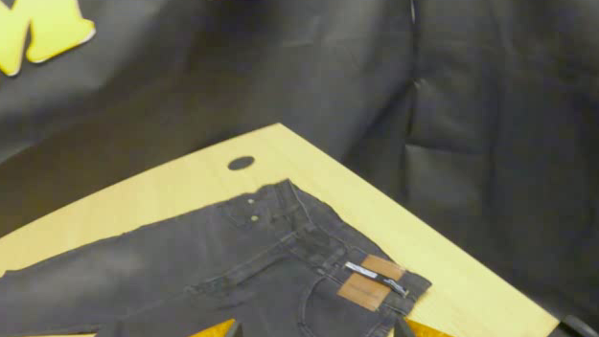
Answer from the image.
sensor-to-point at x=536, y=80 distance:
55.5 centimetres
the point at x=381, y=292 z-depth:
23.2 centimetres
the point at x=537, y=105 distance from lens:
58.2 centimetres
camera proximity the point at x=555, y=130 vs the point at x=407, y=74:
the point at x=555, y=130
the point at x=432, y=322 depth estimate:
21.4 centimetres
the point at x=218, y=57 camera range:
60.2 centimetres
the point at x=432, y=322 to the point at x=555, y=130 straight line:
68.2 centimetres
